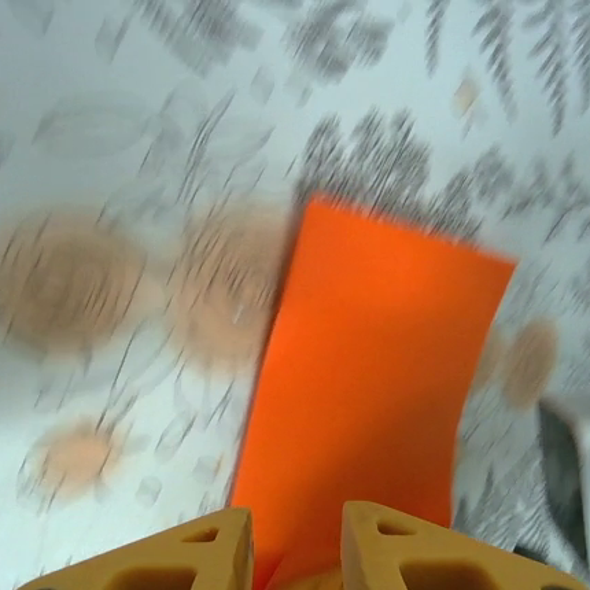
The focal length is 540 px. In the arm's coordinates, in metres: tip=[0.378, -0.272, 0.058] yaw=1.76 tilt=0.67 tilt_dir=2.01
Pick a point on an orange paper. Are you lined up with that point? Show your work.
Orange paper: pixel (388, 305)
Spot straight below the gripper: (176, 431)
Gap right in the picture ≈ 0.069 m
Gap up in the picture ≈ 0.020 m
Picture right, in the arm's axes = (cos(yaw), sin(yaw)) = (cos(1.76), sin(1.76)) = (-0.188, 0.982)
Picture up, in the arm's axes = (-sin(yaw), cos(yaw)) = (-0.982, -0.188)
Move = gap right · picture right + gap up · picture up = 0.069 · (-0.188, 0.982) + 0.020 · (-0.982, -0.188) = (-0.033, 0.064) m
Goal = tip + move = (0.378, -0.272) + (-0.033, 0.064) = (0.345, -0.208) m
Length of the move = √((-0.033)² + 0.064²) = 0.072 m
Lined up (within 0.02 m)? 0.072 ≥ 0.02, so no
